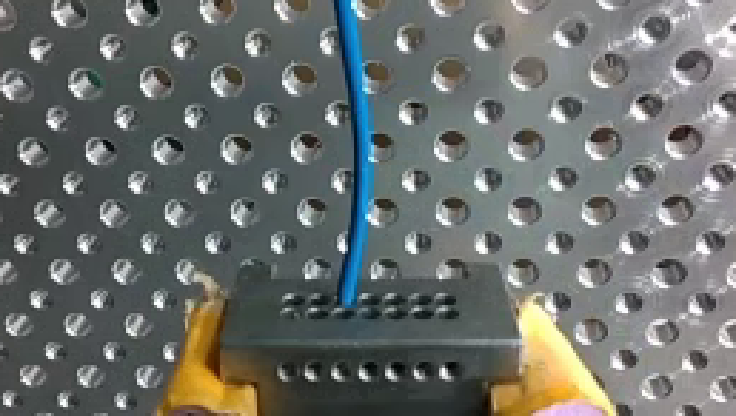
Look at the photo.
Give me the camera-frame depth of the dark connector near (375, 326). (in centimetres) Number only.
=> 12.0
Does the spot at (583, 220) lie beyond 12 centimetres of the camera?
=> Yes.
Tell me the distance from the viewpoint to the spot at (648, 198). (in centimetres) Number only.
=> 23.6
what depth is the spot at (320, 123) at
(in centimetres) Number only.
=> 23.6
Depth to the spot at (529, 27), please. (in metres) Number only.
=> 0.219
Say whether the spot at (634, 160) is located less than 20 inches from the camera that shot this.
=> Yes.
